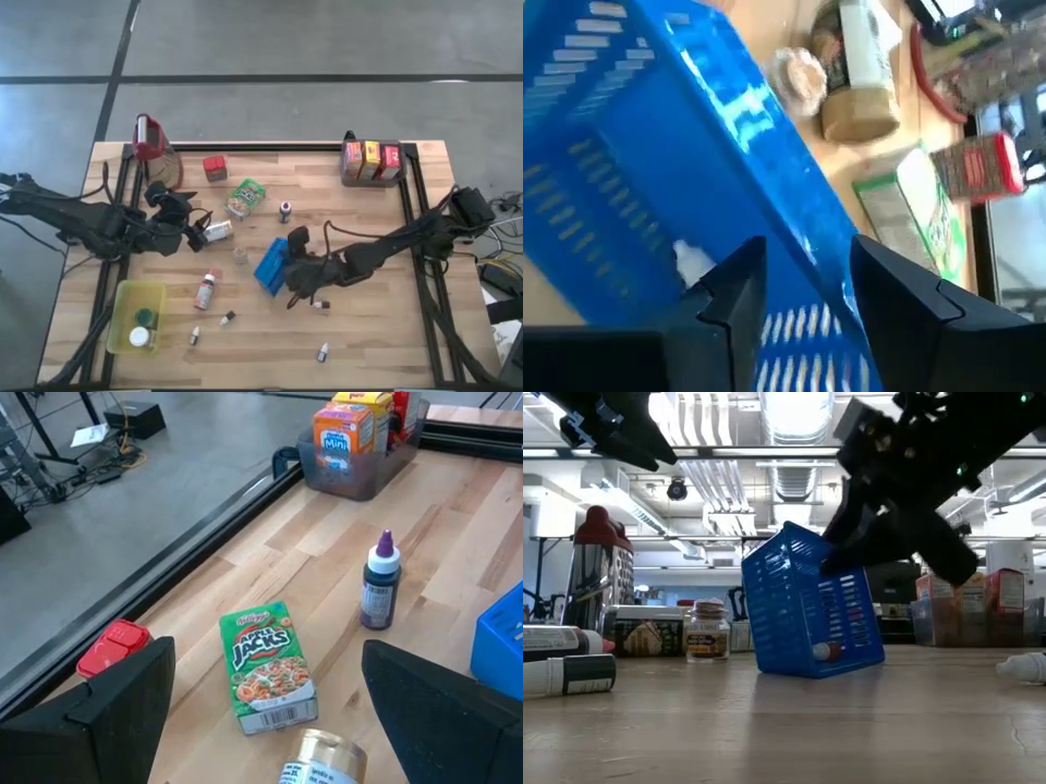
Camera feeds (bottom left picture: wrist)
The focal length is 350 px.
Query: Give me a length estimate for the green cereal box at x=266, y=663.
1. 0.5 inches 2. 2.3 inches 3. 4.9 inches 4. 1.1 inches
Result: 3. 4.9 inches
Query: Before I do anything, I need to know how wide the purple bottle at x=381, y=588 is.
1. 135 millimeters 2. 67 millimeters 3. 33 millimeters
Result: 3. 33 millimeters
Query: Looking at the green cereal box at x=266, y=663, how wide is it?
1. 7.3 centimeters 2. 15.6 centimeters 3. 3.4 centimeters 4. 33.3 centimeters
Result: 1. 7.3 centimeters
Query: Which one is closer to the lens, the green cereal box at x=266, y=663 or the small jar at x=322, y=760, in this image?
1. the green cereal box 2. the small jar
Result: 2. the small jar
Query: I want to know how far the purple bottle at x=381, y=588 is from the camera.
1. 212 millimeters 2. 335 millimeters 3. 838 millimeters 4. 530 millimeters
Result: 2. 335 millimeters
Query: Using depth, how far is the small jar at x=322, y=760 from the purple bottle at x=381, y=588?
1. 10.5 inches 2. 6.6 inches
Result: 2. 6.6 inches
